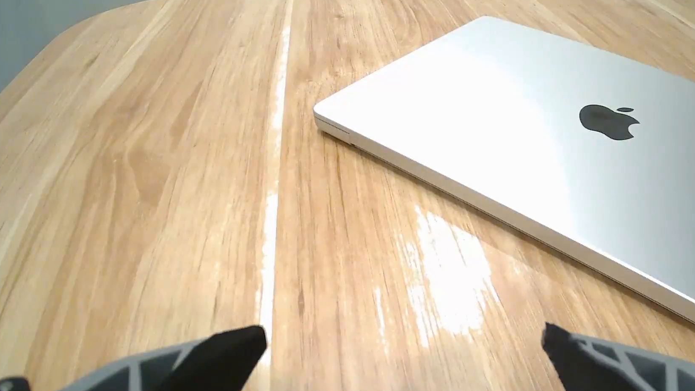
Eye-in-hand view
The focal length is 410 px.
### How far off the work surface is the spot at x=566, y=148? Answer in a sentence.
It's 1.8 cm up.

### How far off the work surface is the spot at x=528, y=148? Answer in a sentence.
It's 1.8 cm up.

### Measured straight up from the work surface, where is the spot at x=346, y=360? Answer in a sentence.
It's 0.0 cm up.

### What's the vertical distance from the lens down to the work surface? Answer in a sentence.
It's 15.5 cm up.

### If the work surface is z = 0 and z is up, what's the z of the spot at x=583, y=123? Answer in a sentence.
Its height is 1.8 cm.

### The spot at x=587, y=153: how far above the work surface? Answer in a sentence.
It's 1.8 cm up.

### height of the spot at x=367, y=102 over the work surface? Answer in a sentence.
Its height is 1.9 cm.

